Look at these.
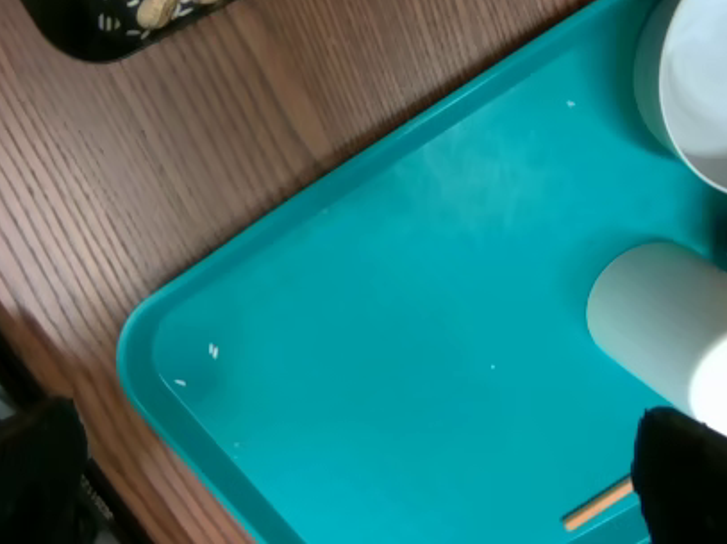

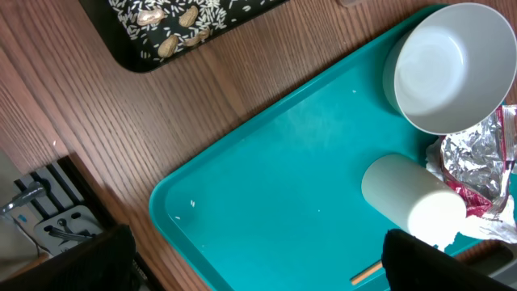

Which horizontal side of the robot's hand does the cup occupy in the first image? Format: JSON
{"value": "right"}

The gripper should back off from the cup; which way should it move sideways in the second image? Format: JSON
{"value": "left"}

